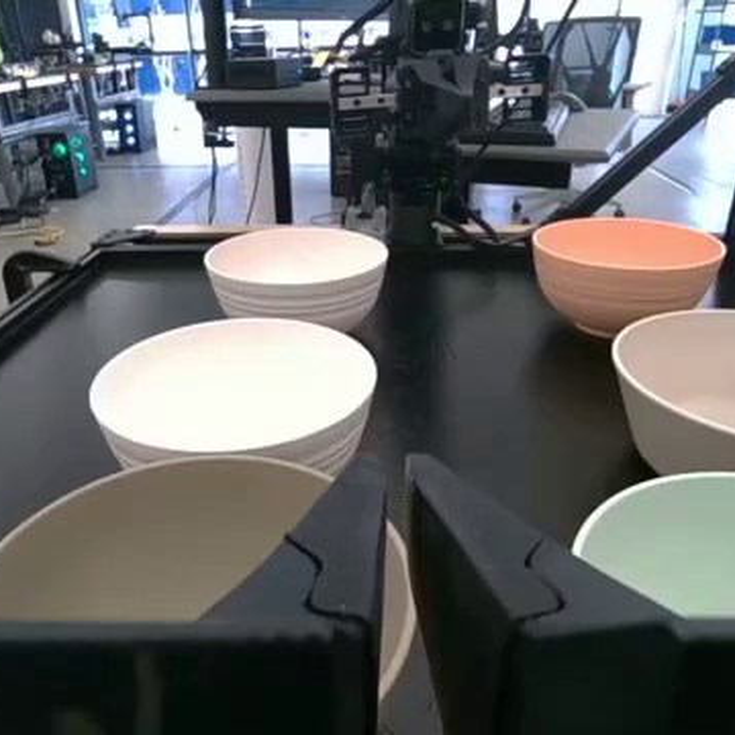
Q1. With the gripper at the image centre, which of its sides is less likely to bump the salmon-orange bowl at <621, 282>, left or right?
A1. left

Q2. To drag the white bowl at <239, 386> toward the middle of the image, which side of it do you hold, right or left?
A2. right

